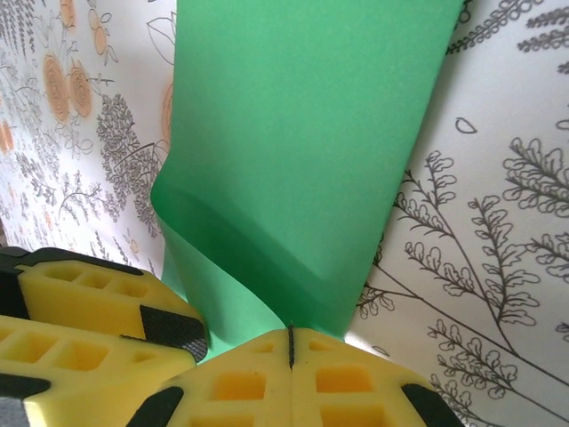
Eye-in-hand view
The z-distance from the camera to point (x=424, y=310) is 3 inches.
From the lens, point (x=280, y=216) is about 4 inches away.
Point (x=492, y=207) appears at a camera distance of 3 inches.
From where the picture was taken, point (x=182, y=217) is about 5 inches away.
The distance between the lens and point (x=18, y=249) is 5 inches.
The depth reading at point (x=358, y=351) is 3 inches.
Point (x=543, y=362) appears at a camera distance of 3 inches.
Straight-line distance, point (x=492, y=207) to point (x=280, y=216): 2 inches.
